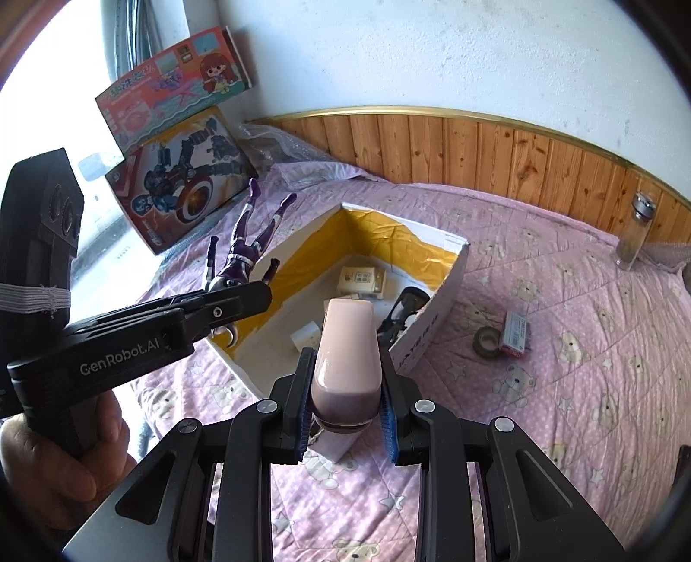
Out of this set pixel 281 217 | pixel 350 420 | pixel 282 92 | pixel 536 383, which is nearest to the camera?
pixel 350 420

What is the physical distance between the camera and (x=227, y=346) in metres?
0.340

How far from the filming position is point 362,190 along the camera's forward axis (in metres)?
0.721

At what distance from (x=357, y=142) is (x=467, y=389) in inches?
27.83

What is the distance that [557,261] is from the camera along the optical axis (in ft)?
1.372

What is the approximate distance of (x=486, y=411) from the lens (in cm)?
27.1

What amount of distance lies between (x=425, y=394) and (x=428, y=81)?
667 mm

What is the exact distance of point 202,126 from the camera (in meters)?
0.667

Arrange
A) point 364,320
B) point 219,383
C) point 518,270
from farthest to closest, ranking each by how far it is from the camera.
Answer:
point 518,270 > point 219,383 > point 364,320

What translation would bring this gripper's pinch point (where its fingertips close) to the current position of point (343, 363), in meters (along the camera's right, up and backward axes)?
(-0.001, 0.010, 0.039)

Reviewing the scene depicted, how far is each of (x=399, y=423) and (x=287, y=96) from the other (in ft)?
3.086

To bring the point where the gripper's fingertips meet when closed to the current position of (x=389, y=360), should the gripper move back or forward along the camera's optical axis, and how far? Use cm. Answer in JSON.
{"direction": "back", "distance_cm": 2.5}

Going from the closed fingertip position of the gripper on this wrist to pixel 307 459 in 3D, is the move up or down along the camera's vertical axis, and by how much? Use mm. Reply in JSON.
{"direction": "down", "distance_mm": 172}

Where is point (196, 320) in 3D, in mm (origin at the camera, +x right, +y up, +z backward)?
(-60, -14, -97)

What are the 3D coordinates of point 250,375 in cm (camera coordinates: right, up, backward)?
(-13.7, -13.2, -36.6)

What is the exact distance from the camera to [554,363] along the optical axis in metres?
0.283

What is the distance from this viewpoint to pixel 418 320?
249mm

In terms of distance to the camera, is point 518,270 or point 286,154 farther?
point 286,154

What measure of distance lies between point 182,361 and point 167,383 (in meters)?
0.051

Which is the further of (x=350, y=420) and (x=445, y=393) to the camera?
(x=445, y=393)

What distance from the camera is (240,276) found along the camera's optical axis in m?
0.147

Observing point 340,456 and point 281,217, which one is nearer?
point 281,217

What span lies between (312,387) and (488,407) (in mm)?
292

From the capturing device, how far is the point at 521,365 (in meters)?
0.301

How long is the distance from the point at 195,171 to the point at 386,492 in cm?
91.1

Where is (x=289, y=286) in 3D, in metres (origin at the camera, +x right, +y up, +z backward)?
(-0.086, 0.000, -0.423)

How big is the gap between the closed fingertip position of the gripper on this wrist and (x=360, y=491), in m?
0.220
